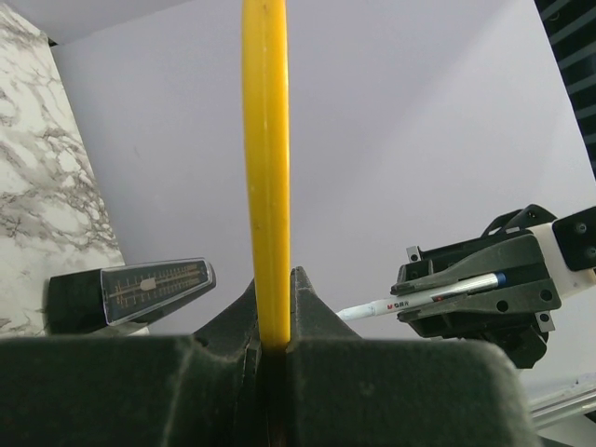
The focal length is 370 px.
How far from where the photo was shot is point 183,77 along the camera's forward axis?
2.462 feet

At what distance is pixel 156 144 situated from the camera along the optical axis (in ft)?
2.46

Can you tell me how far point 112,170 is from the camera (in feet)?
2.44

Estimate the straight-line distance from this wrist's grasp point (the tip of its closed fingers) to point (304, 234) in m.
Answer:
0.61

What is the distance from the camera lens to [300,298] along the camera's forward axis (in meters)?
0.11

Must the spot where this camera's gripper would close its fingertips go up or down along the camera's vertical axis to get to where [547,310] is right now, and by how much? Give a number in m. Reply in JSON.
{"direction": "down", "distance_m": 0.042}

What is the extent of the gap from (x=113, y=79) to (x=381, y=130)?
564 millimetres

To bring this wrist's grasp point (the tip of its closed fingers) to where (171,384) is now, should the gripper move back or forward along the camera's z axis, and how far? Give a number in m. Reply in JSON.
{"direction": "back", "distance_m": 0.114}

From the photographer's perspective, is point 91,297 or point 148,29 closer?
point 91,297

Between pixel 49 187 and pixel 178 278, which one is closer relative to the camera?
pixel 178 278

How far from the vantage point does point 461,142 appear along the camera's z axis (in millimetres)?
754

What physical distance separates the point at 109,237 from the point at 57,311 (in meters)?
0.24

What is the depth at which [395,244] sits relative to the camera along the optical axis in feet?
2.49

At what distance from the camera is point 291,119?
74.8 cm

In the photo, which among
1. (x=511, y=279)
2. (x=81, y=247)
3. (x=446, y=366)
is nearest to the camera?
(x=446, y=366)

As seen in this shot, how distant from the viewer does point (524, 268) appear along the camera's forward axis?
264 mm

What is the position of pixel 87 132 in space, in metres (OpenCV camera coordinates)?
(-0.437, -0.195, 0.740)

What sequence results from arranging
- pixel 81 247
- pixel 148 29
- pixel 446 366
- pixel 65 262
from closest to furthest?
pixel 446 366
pixel 65 262
pixel 81 247
pixel 148 29

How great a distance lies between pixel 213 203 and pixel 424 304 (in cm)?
58.6

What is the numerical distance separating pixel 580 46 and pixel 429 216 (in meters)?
2.42

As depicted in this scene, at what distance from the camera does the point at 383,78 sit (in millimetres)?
748

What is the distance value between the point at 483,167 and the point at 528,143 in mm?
107

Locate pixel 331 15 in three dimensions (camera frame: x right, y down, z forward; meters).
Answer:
(0.063, -0.437, 0.743)

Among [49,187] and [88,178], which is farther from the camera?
[88,178]

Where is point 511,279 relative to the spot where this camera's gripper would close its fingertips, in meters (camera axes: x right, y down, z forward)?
(0.158, 0.018, 0.110)

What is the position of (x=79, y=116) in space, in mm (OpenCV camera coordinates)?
(-453, -228, 740)

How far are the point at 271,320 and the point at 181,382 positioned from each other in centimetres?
4.3
